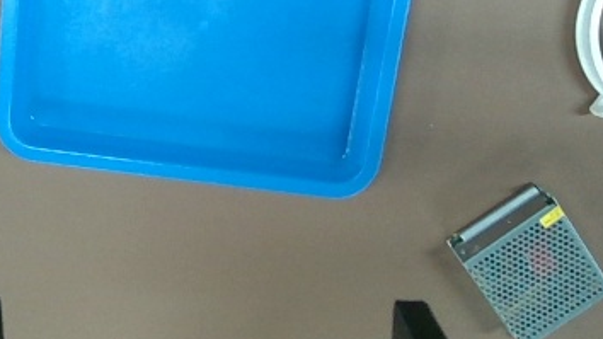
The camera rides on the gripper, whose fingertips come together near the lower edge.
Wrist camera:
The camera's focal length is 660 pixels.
Q: To aim straight at the blue tray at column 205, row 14, how far up or down in the gripper's own frame should the gripper travel (cm)? Reply in plain English.
A: Target offset 8.8 centimeters up.
Q: What's the camera's distance to the blue tray (cm)? Reply in plain English.
A: It's 57.7 centimeters away.
